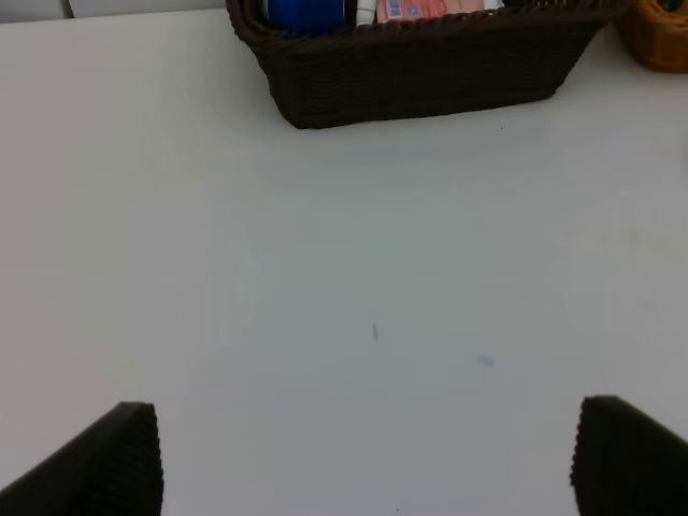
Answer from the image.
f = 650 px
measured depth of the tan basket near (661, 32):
51.9 centimetres
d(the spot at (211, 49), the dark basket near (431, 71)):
21.5 centimetres
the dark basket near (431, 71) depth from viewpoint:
47.5 centimetres
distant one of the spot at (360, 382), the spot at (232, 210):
The spot at (232, 210)
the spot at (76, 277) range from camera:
42.5 centimetres
